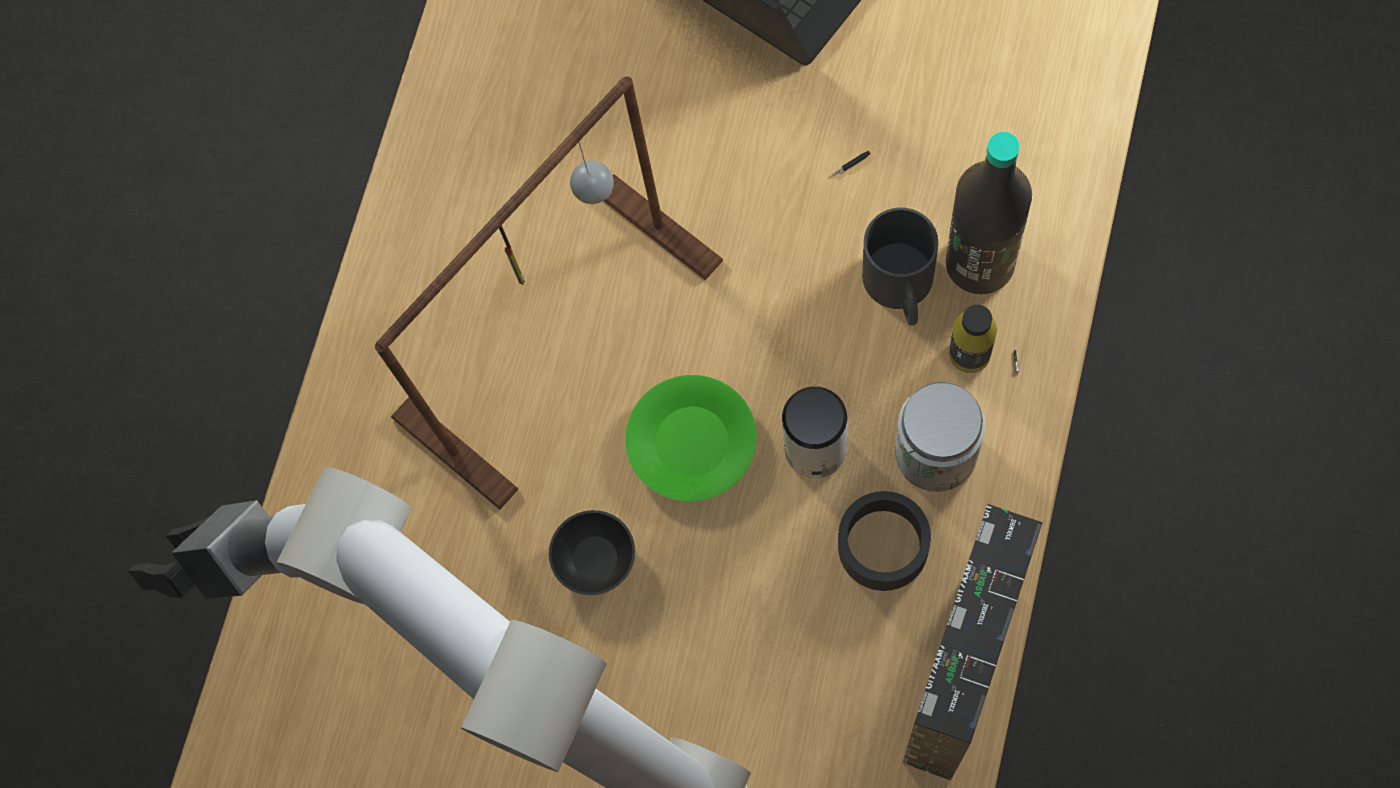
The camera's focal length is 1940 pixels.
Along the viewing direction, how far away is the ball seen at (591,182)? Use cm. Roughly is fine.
187 centimetres
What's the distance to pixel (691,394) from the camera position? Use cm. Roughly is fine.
208 centimetres
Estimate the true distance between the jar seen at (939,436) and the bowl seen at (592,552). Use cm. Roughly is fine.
39 centimetres
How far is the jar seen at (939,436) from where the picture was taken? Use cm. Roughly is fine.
193 centimetres
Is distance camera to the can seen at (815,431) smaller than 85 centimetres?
no
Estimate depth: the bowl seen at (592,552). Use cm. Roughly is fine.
204 centimetres
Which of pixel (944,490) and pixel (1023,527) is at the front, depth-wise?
pixel (1023,527)
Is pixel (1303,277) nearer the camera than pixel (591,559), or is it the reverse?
pixel (591,559)
